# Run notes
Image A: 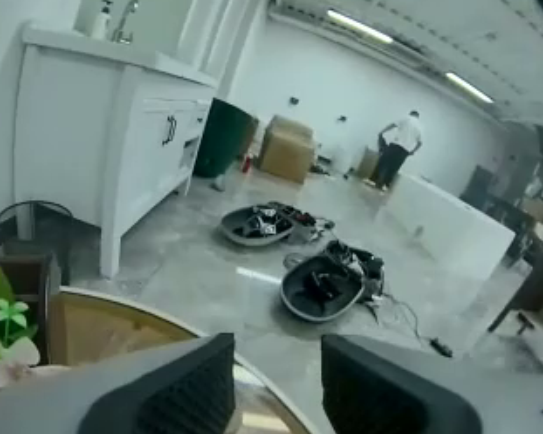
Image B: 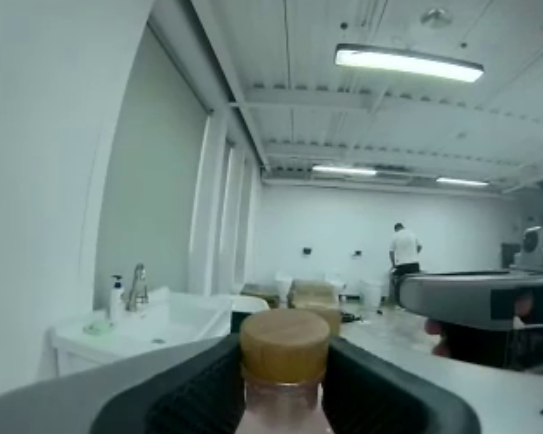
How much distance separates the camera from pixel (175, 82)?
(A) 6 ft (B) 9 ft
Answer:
(A)
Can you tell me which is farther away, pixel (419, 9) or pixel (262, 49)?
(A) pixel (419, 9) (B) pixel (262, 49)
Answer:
(B)
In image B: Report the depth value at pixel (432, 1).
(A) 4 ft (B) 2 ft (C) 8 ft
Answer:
(A)
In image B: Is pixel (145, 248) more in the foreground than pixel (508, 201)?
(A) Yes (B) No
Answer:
(A)
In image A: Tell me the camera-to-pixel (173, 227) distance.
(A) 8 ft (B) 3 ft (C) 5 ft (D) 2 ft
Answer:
(C)
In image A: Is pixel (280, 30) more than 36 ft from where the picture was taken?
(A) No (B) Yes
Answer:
(A)
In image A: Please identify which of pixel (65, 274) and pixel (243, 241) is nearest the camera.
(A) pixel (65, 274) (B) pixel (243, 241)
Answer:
(A)
